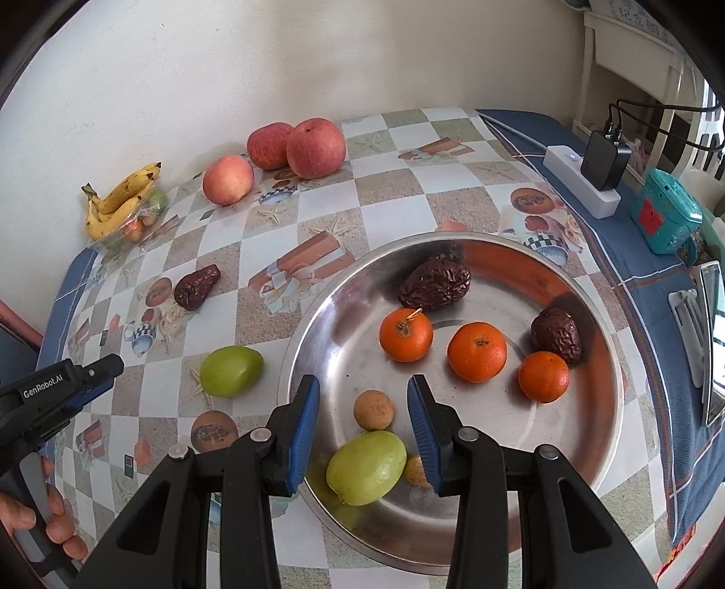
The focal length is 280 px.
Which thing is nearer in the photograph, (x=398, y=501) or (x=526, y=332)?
(x=398, y=501)

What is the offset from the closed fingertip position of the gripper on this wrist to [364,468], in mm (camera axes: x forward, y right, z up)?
(6, 1, -50)

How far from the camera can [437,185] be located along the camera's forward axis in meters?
0.264

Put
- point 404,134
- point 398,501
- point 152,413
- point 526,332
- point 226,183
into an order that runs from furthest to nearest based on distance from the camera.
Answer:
point 404,134, point 226,183, point 152,413, point 526,332, point 398,501

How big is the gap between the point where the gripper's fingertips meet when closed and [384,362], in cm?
7.3

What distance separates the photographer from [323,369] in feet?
0.636

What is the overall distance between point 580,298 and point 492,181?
0.545 ft

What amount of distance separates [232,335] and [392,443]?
171 mm

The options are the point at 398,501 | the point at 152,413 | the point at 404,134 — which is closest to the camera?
the point at 398,501

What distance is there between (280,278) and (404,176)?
175 mm

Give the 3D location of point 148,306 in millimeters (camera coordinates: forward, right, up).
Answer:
(277, -270, 5)

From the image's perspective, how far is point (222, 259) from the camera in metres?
0.277

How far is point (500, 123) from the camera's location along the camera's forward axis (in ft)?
1.081

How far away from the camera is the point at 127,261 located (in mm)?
340

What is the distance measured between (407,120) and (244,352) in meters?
0.396

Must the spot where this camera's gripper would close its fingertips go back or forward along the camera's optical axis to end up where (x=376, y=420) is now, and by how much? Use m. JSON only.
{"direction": "forward", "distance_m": 0.033}

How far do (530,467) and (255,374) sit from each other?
0.621ft

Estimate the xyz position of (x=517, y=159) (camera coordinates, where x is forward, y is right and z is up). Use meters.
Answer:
(0.287, 0.208, 0.201)

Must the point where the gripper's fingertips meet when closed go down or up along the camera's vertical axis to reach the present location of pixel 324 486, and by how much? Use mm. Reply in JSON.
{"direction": "down", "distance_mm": 70}

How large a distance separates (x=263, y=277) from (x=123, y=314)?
0.794 feet

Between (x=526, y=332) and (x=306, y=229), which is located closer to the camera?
(x=526, y=332)

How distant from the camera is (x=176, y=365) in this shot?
9.12 inches

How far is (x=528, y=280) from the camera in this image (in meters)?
0.190

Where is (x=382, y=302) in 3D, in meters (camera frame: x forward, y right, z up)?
(0.216, 0.017, 0.007)

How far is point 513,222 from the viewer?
9.07 inches

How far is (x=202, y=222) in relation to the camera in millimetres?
328

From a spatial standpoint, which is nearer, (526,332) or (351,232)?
(526,332)
